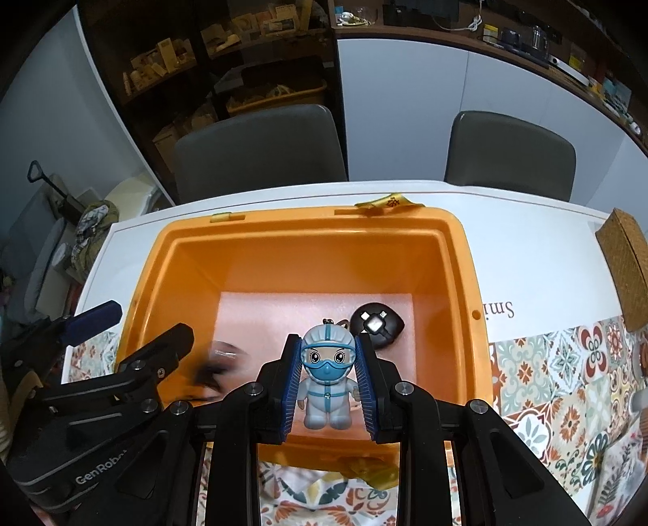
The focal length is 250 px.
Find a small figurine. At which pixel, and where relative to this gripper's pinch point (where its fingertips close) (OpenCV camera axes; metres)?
[328,376], offset (-0.001, 0.006, -0.026)

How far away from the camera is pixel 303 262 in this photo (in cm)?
25.0

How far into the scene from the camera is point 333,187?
427mm

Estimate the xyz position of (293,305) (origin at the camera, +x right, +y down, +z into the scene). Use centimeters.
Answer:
(-4.3, 3.4, 31.0)

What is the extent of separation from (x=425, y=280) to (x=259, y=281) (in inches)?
7.35

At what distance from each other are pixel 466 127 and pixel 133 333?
0.553 meters

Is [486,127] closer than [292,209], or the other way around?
[292,209]

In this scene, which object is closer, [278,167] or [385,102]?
[278,167]

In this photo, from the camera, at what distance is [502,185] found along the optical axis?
0.399m

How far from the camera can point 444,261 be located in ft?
0.604

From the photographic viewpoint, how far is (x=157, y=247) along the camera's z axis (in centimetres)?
21.2

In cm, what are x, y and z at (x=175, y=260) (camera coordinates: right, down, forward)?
(-16.0, -1.9, 22.8)

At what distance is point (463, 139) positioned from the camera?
349 mm

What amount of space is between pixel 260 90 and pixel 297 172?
0.638m

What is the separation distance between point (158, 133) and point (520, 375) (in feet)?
4.577

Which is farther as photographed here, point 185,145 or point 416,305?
point 185,145

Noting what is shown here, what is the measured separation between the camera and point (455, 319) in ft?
0.525

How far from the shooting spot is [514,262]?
0.317 m
